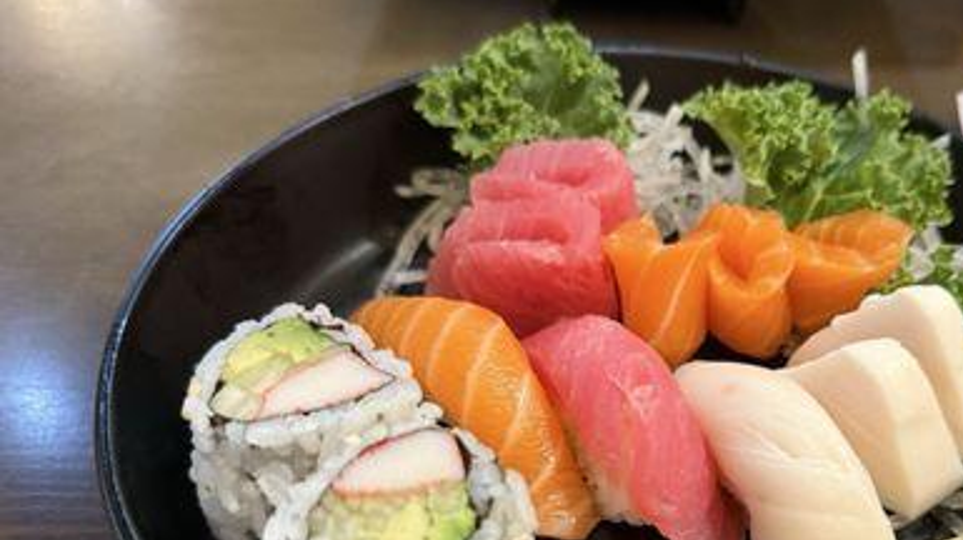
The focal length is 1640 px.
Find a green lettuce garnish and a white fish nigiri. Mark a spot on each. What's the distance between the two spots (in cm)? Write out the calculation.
Green lettuce garnish: pixel (826, 153), depth ≈ 43.4 cm
White fish nigiri: pixel (794, 481), depth ≈ 37.5 cm
Offset in the image plane ≈ 8.5 cm
Depth offset = 43.4 − 37.5 = 5.9 cm
Distance = √(offset in the image plane² + depth offset²) = √(8.5² + 5.9²) = 10.3 cm
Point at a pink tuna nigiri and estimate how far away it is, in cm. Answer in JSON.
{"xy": [636, 436], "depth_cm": 37.1}
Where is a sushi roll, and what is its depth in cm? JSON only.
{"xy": [283, 423], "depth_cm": 34.0}
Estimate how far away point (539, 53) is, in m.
0.445
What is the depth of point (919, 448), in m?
0.382
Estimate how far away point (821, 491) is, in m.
0.373
